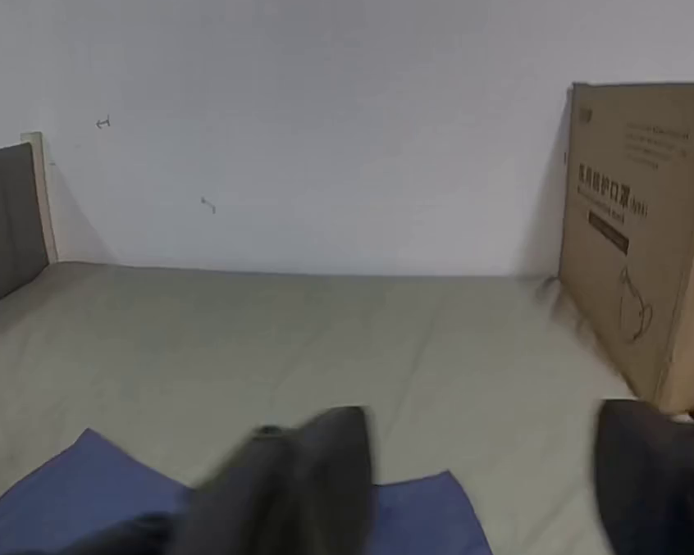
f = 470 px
Query: which of the spot at pixel <589, 170> and the spot at pixel <615, 299> does the camera see from farther away
Result: the spot at pixel <589, 170>
Query: Where along the depth axis is the spot at pixel <483, 192>, counting from the camera, in centimeters?
Result: 109.4cm
Query: which one is more distant the spot at pixel <461, 15> or the spot at pixel <573, 482>
Result: the spot at pixel <461, 15>
Query: Does the spot at pixel <93, 253> lie farther from the camera than the spot at pixel <567, 123>?
Result: yes
Query: The spot at pixel <461, 15> to the spot at pixel <93, 253>, how far, in centimeters?
Result: 124.5cm
